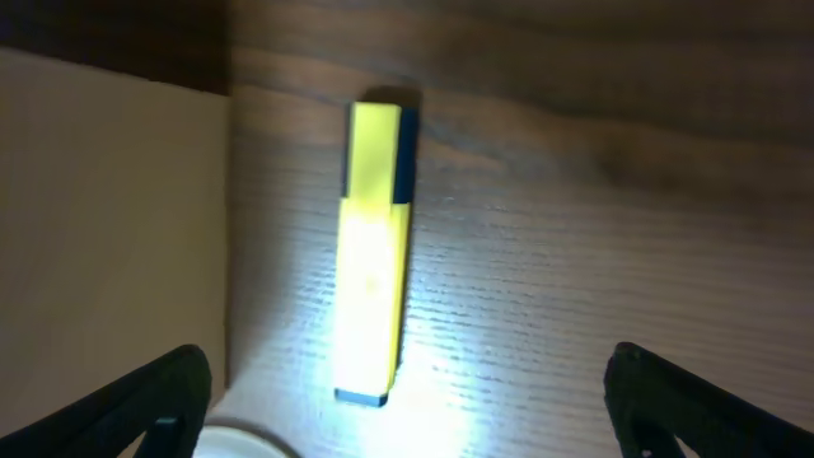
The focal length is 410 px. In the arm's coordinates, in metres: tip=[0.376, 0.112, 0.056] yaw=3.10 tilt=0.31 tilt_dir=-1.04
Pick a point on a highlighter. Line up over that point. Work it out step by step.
Highlighter: at (370, 280)
Spot straight below the gripper: (433, 289)
Offset right in the picture ≈ -0.022 m
Offset up in the picture ≈ 0.006 m
Picture right, in the arm's axes = (cos(yaw), sin(yaw)) = (cos(3.10), sin(3.10)) = (-0.999, 0.042)
Picture up, in the arm's axes = (-sin(yaw), cos(yaw)) = (-0.042, -0.999)
Move = offset right * picture right + offset up * picture up = -0.022 * (-0.999, 0.042) + 0.006 * (-0.042, -0.999) = (0.022, -0.007) m
Target = tip + move = (0.376, 0.112) + (0.022, -0.007) = (0.398, 0.105) m
Distance to move = sqrt(0.022^2 + (-0.007)^2) = 0.023 m
Already lined up (within 0.02 m)? 0.023 >= 0.02, so no
